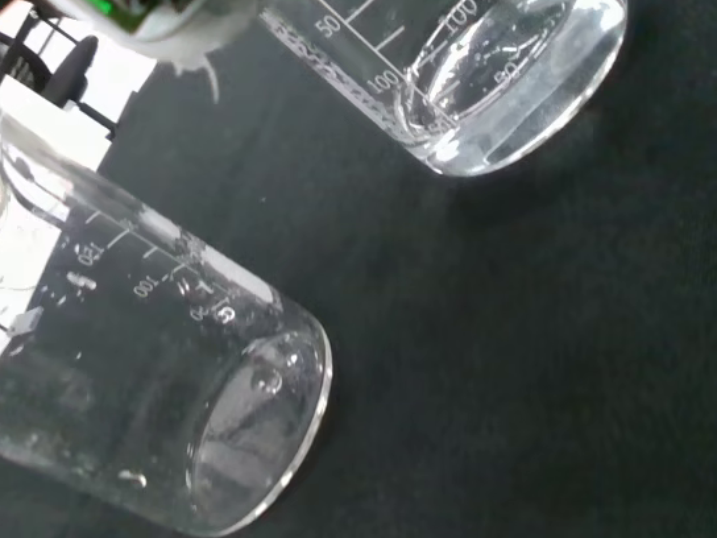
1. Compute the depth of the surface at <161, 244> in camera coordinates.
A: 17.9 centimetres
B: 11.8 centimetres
A
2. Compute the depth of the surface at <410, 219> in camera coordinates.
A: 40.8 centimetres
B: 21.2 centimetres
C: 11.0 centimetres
B
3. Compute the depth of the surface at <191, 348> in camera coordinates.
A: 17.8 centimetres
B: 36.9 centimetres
A
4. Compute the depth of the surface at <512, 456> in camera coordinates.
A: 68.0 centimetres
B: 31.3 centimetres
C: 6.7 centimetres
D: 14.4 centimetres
D
